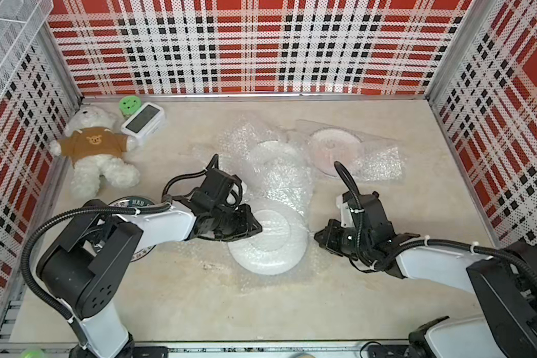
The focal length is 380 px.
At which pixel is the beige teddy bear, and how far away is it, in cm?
(98, 150), 102.4 cm
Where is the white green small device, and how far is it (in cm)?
(139, 126), 110.0 cm
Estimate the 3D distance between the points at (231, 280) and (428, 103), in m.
0.851
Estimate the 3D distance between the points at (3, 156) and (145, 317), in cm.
51.2
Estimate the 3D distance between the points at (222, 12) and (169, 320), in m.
0.785
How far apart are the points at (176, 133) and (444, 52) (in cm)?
85.2
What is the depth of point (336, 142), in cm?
110.3
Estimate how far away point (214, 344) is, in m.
0.784
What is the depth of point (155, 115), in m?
1.133
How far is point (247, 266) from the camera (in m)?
0.869
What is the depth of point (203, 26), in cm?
108.7
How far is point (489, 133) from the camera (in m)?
1.010
